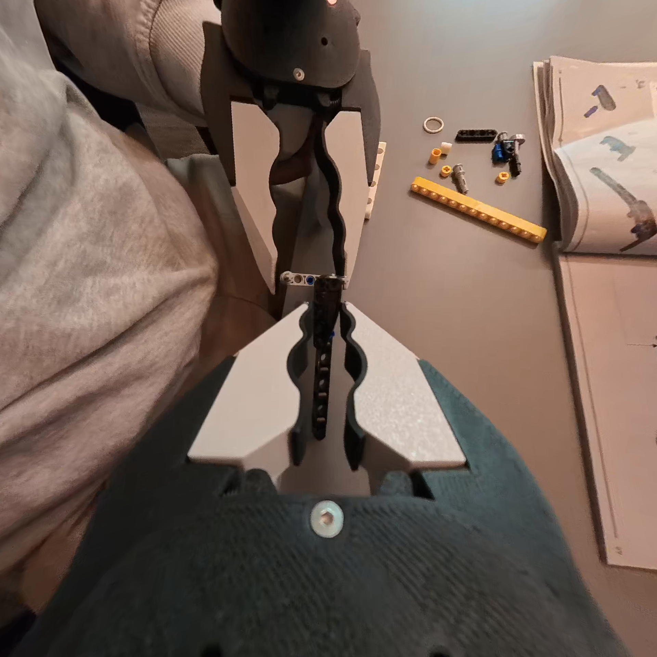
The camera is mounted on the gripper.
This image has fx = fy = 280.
Query: how far between pixel column 333, row 286 and the long black studded beam at column 321, row 384
Result: Roughly 56 mm in a straight line.
Query: In terms of distance to the camera, which is greater: pixel column 493, row 248 or the long black studded beam at column 321, row 384?
Result: Pixel column 493, row 248.
Query: How much further from the camera does pixel column 527, row 48 appear to be than pixel column 333, row 286?
Result: That's about 98 mm.
Query: Camera-wise, pixel column 544, row 9 or pixel column 526, row 325, which is closer?
Result: Going with pixel column 526, row 325.
Query: What's the distance from my viewpoint to pixel column 353, row 122?
Result: It's roughly 161 mm from the lens.
Query: What depth does the camera see pixel column 552, row 279 at?
Result: The depth is 196 mm.
